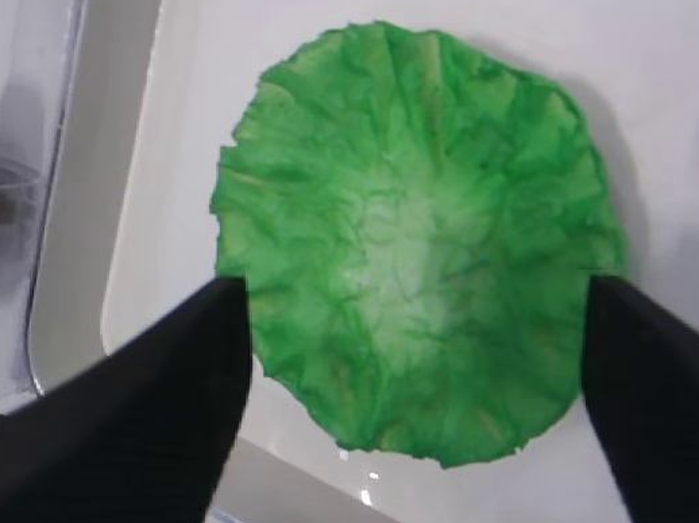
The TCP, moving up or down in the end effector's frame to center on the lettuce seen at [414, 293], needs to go 2.8 centimetres down.
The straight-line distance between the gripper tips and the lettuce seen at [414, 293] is 6.2 centimetres.
